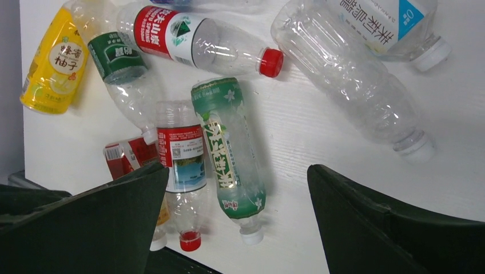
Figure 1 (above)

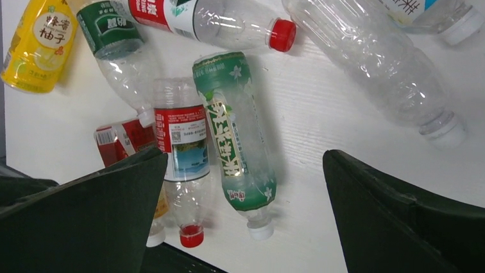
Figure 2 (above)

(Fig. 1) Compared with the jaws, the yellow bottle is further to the left in the image.
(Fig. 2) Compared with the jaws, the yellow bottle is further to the left in the image.
